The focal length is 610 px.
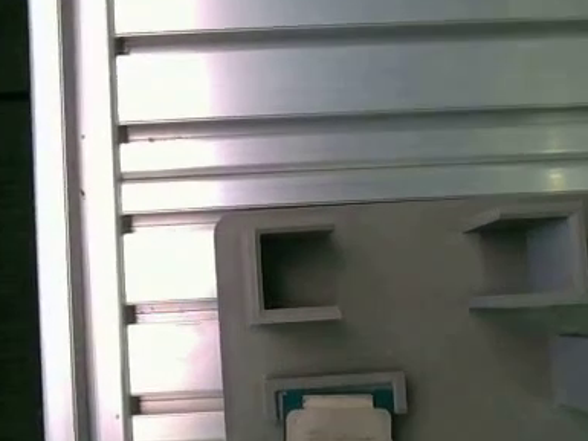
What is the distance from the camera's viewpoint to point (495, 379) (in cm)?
25.9

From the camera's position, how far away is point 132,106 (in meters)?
0.273

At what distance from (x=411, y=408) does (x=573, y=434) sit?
72 mm

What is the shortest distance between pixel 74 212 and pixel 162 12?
0.098 meters

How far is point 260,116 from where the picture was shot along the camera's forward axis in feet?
0.904

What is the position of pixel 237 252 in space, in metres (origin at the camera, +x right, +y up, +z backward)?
(-0.024, -0.014, -0.261)

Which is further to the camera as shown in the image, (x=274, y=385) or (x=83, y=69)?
(x=83, y=69)

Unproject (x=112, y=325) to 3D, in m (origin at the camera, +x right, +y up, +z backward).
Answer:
(-0.080, -0.046, -0.260)

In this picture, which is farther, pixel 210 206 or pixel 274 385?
pixel 210 206

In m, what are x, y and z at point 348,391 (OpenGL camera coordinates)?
(0.023, -0.070, -0.245)

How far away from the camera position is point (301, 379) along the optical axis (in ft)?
0.798

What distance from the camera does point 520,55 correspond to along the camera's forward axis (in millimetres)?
286

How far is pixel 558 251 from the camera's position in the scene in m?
0.241

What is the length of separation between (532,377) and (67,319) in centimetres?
20.4

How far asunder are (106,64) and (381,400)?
188 millimetres

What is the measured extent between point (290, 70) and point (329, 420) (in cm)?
15.3

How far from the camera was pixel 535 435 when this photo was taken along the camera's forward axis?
25.7cm

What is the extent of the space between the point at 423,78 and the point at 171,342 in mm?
163

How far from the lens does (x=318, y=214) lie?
0.873ft

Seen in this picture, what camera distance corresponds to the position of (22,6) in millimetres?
1153

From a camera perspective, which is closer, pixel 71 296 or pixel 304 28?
pixel 71 296
